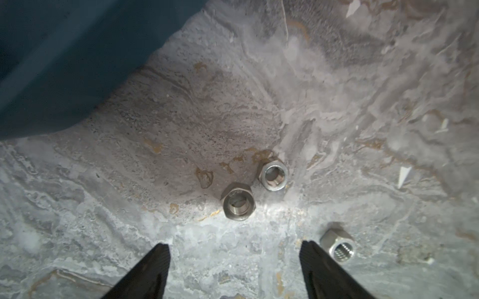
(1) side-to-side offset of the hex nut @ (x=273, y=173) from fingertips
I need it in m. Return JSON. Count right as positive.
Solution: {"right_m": 0.029}
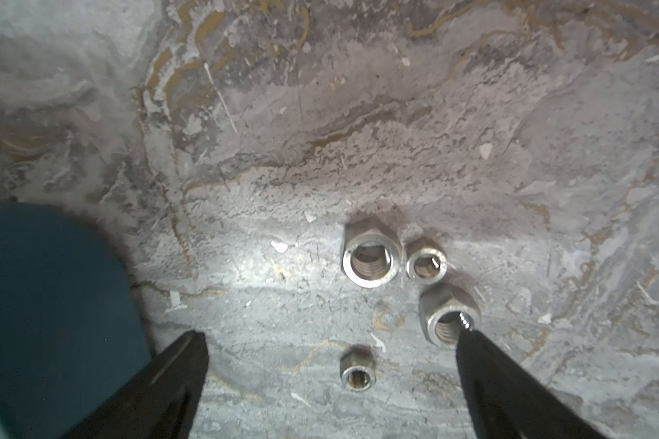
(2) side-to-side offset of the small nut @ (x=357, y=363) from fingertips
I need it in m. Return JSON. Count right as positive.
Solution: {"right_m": 0.010}
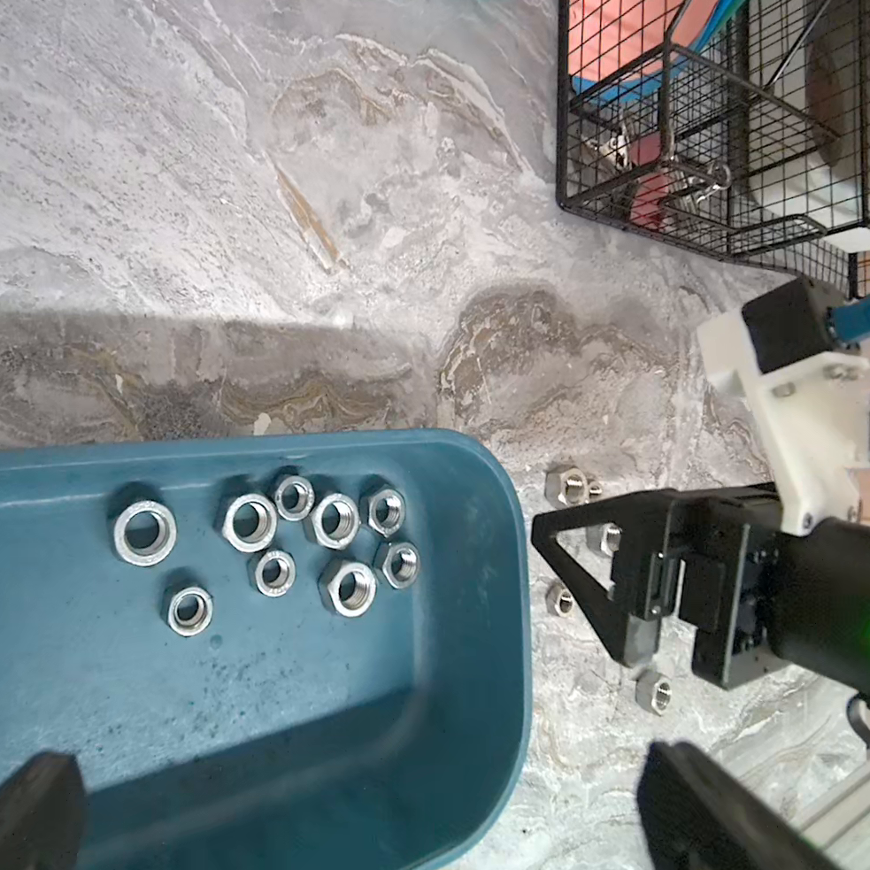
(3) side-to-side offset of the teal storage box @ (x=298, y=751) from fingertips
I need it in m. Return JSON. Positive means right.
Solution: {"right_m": -0.029}
